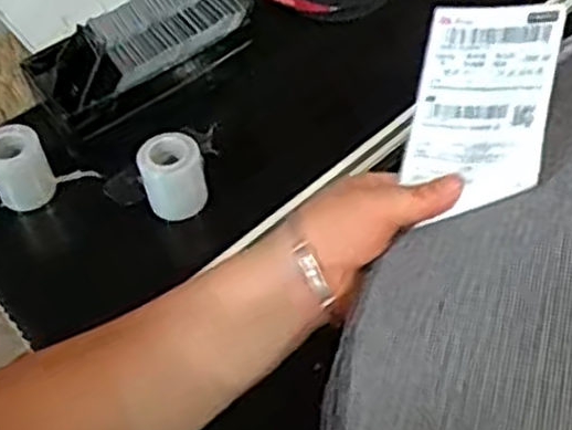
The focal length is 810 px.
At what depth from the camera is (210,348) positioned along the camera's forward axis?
410 millimetres

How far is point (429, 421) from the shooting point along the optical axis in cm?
33.0

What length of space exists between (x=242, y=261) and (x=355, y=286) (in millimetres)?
62

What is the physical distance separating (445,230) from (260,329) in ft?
0.367

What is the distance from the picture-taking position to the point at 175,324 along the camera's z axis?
414mm

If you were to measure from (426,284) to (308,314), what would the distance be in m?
0.066

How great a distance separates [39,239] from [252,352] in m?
0.432

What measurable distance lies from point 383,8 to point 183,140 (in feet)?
1.111

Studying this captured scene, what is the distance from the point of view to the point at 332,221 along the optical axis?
43.3 cm

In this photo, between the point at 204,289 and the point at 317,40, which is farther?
the point at 317,40

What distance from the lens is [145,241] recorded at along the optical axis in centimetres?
81.0

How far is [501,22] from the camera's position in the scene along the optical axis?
449 mm

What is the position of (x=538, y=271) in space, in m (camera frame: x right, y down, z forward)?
(0.117, 0.026, 0.372)

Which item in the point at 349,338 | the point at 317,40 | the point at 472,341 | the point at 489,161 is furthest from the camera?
the point at 317,40

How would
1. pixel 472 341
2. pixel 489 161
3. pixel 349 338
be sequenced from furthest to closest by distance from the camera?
1. pixel 489 161
2. pixel 349 338
3. pixel 472 341

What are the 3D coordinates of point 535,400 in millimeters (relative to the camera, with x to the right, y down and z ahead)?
(99, 74, 320)

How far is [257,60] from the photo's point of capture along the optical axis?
0.854 metres

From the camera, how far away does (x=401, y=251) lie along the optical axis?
0.432 metres

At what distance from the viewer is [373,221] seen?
433 mm

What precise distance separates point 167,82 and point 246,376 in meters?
0.452

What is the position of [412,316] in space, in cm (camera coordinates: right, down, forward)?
(6.0, 4.8, 38.2)

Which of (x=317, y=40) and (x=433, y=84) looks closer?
(x=433, y=84)
